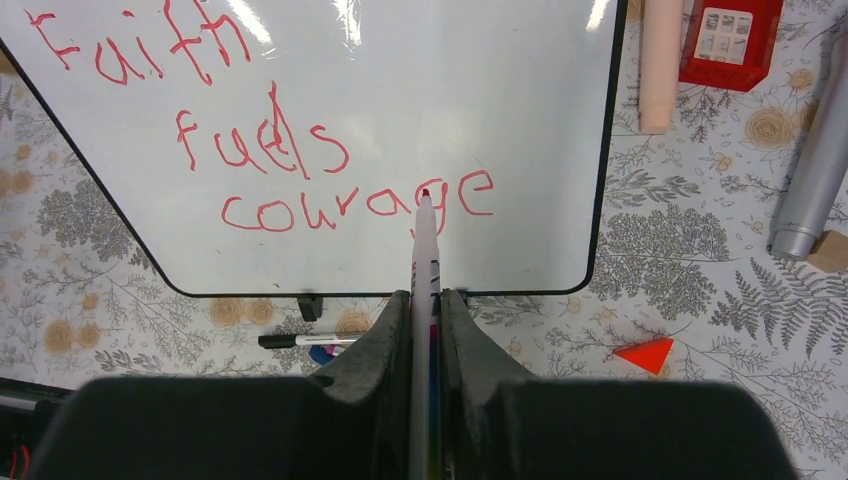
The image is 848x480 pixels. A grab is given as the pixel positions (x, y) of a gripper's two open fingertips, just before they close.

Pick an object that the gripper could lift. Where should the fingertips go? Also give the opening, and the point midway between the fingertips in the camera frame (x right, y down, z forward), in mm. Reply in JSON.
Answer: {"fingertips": [[635, 332], [654, 379]], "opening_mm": 43, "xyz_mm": [195, 100, 386]}

